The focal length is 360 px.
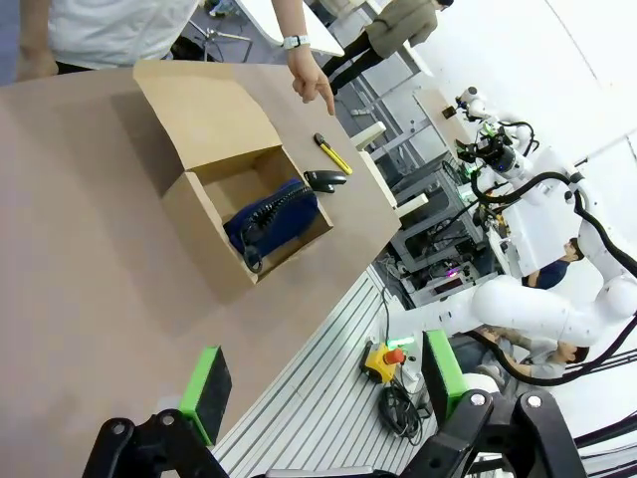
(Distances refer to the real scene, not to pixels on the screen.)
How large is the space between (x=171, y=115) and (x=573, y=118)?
13.415 ft

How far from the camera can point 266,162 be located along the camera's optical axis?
2.210 ft

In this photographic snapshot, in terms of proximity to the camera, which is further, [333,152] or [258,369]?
[333,152]

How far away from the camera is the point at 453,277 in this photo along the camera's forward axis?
273.2 cm

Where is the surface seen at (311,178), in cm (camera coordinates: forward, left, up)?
(77.4, 1.7, 14.2)

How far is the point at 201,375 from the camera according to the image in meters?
0.12

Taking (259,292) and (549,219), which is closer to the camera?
(259,292)

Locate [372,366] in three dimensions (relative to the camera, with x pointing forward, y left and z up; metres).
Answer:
(0.875, -0.137, -0.311)

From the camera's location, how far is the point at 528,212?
2.39 meters

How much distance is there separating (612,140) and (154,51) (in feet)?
13.87

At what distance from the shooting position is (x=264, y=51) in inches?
98.61

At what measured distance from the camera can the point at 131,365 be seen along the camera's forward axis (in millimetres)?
378

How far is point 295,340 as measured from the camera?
1.950 feet

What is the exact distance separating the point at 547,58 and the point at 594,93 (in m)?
0.64

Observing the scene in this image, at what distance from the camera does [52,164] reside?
0.38 metres

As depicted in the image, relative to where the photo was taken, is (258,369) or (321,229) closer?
(258,369)

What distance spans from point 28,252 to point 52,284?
49 mm
